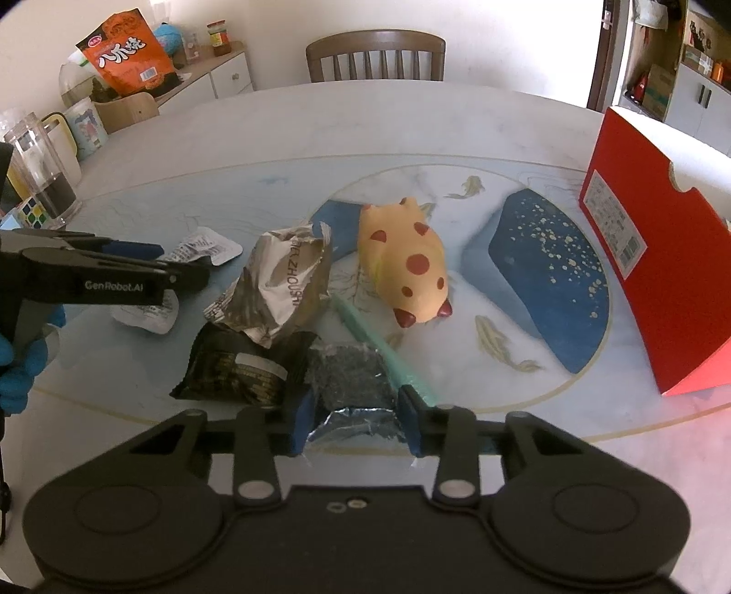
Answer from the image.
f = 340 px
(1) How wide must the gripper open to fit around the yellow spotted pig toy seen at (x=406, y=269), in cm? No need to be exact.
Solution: Roughly 5 centimeters.
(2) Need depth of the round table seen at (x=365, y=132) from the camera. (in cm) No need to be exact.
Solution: The camera is 37 centimeters from the round table seen at (x=365, y=132).
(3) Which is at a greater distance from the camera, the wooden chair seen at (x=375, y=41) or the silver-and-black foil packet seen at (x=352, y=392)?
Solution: The farther one is the wooden chair.
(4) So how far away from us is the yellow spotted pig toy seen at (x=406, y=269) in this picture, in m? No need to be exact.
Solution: It's about 0.17 meters away.
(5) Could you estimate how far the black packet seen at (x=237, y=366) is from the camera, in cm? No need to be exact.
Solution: The depth is 16 centimeters.
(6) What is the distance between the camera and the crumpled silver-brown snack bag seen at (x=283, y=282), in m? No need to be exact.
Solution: Around 0.18 meters.
